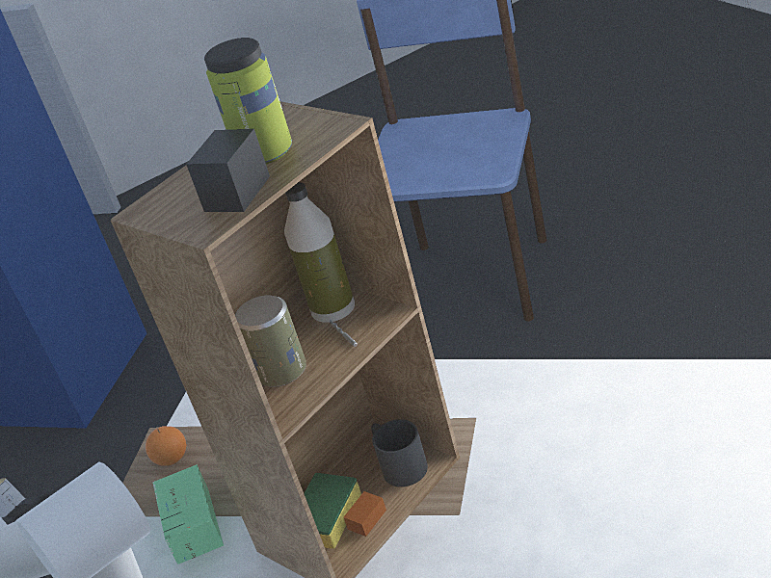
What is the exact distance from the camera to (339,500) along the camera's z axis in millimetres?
1689

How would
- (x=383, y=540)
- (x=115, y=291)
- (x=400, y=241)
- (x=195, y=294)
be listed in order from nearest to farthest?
(x=195, y=294) → (x=400, y=241) → (x=383, y=540) → (x=115, y=291)

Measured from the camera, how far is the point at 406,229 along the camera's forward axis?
361.0 centimetres

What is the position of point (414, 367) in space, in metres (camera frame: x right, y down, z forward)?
(0.045, 0.121, 1.681)

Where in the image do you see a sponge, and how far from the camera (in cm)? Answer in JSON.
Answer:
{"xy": [331, 504], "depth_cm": 168.7}

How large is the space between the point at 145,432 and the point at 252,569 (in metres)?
1.47

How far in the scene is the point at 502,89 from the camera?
4265mm

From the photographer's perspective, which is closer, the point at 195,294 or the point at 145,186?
the point at 195,294

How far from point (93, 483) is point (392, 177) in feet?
6.56

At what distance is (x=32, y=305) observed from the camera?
2.92 metres

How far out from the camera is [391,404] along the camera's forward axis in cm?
179.1

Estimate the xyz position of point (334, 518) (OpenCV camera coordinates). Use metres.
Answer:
(-0.077, 0.350, 1.661)

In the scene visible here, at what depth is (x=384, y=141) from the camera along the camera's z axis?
10.350ft

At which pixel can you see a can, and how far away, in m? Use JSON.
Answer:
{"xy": [271, 340], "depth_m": 1.459}

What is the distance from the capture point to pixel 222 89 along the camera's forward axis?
1.31m

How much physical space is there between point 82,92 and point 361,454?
266.0cm

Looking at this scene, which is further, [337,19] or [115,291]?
[337,19]

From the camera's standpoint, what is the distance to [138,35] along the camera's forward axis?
13.308ft

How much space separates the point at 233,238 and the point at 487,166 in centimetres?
150.5
